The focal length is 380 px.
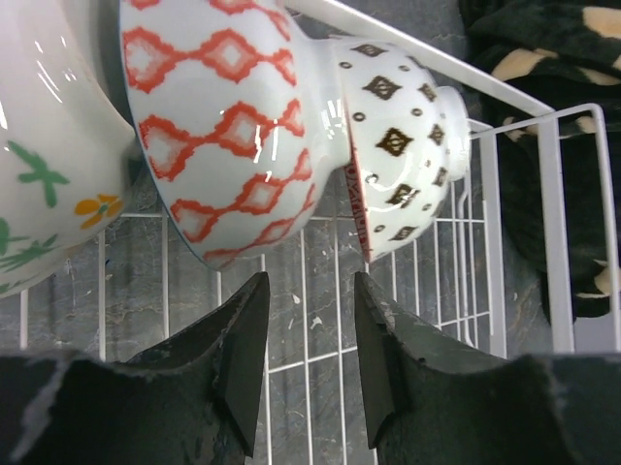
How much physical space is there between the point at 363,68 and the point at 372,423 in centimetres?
12.6

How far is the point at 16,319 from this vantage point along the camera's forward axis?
0.17 metres

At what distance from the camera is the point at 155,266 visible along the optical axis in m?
0.21

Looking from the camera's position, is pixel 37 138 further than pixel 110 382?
Yes

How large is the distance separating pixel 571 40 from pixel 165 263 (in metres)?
0.40

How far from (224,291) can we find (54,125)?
16.9 centimetres

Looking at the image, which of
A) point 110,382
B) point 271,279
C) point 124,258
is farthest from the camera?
point 271,279

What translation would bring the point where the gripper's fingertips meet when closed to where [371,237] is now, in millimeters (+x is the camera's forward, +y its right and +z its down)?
(14, 26, -17)

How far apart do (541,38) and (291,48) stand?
35.8 cm

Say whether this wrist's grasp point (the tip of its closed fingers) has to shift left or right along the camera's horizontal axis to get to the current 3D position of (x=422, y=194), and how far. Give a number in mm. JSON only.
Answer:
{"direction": "right", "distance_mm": 47}

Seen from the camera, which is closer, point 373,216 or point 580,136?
point 373,216

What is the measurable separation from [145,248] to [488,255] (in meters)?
0.29

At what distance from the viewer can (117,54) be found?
3.89 inches

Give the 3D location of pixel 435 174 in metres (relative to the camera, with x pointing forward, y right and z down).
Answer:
(0.159, 0.050, -0.024)

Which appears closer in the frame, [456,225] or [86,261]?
[86,261]

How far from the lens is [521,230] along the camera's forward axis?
0.43 metres

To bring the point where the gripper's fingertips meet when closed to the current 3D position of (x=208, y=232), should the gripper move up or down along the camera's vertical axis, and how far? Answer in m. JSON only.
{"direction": "up", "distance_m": 0.019}

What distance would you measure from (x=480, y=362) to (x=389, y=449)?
3.0 cm

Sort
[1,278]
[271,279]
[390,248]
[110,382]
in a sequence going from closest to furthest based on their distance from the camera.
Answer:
[110,382]
[1,278]
[390,248]
[271,279]

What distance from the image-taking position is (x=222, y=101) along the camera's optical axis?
10.0 cm

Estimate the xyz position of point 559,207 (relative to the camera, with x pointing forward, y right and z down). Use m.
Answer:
(0.300, 0.194, -0.019)

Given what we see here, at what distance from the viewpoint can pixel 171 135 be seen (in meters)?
0.10

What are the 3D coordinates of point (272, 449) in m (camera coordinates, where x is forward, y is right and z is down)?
(0.251, -0.030, 0.145)

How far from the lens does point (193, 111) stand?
98 millimetres

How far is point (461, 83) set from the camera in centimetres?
42.8

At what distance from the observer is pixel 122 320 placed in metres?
0.20

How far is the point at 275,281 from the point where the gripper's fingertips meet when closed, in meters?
0.12
